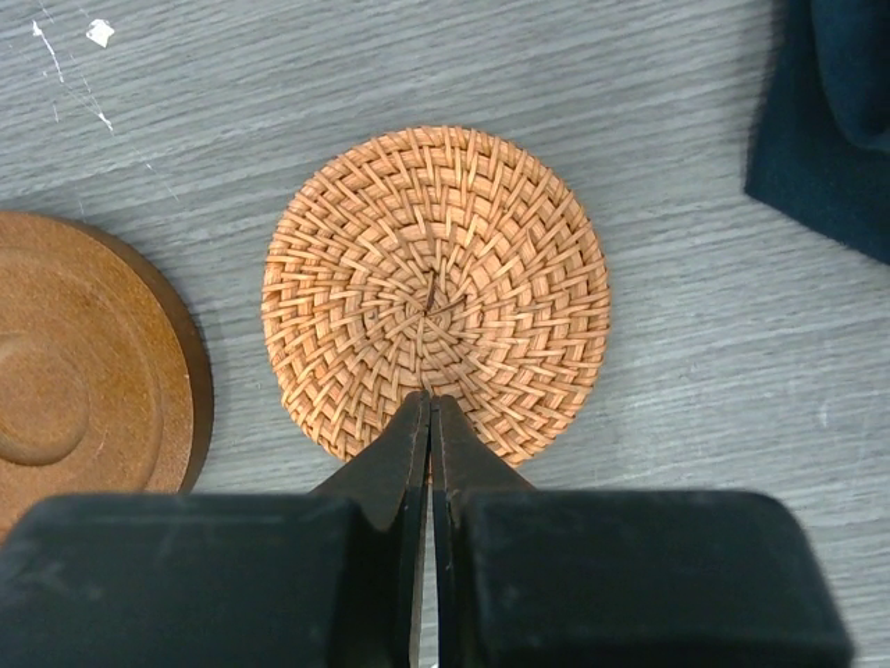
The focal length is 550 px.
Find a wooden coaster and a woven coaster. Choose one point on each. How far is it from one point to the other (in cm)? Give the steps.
Wooden coaster: pixel (106, 395), depth ≈ 15.7 cm
Woven coaster: pixel (434, 263), depth ≈ 15.1 cm
Offset in the image plane ≈ 10.2 cm
Depth offset = 15.7 − 15.1 = 0.6 cm
Total distance = √(offset in the image plane² + depth offset²) = √(10.2² + 0.6²) = 10.2 cm
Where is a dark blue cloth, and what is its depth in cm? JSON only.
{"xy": [821, 156], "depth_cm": 13.0}
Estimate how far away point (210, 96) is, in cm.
15.5
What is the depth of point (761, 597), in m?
0.031
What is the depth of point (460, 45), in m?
0.148
